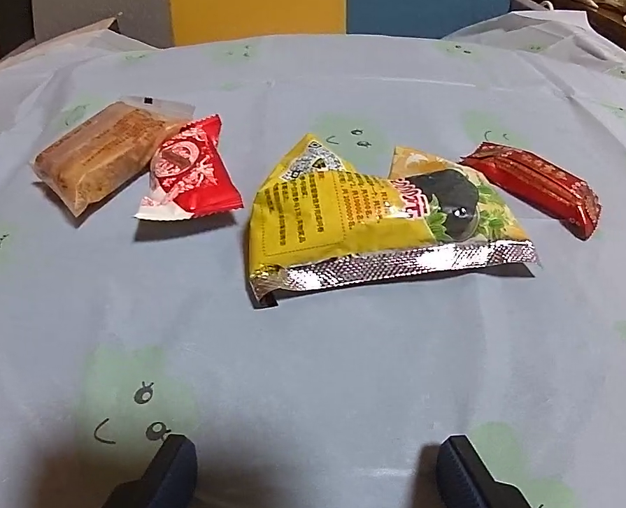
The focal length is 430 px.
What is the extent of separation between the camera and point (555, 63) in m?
0.386

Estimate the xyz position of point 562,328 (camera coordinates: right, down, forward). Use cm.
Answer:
(9.6, 2.5, 14.4)

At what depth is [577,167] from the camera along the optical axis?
0.233 meters

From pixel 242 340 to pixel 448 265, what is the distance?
8.1cm

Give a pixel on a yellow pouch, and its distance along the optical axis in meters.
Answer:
(375, 216), 0.154 meters

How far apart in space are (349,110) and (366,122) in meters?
0.019

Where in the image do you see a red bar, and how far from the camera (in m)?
(536,182), 0.198 m

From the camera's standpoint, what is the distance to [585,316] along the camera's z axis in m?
0.148

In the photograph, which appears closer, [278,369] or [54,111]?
[278,369]

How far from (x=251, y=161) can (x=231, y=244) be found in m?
0.069

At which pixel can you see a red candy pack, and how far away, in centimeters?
(188,174), 19.4 centimeters

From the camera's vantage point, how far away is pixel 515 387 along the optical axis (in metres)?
0.128

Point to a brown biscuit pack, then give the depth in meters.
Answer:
(106, 154), 0.203 meters

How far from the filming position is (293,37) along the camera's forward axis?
39.9 centimetres

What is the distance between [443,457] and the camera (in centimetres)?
10.2

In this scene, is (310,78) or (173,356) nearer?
(173,356)

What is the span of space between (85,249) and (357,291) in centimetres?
12.6

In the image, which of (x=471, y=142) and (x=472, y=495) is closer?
(x=472, y=495)

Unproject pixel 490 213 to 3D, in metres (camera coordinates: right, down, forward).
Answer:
(0.069, -0.018, 0.160)

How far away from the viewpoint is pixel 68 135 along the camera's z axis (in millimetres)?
217

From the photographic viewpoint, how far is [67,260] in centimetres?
17.8
